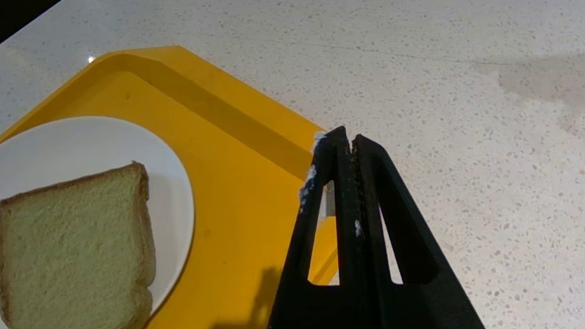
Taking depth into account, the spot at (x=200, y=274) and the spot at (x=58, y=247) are 105 mm apart.
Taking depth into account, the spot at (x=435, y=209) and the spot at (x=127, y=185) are 242 mm apart.
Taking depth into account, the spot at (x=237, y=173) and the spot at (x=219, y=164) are 19 mm apart.
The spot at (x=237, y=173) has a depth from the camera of 384 mm.
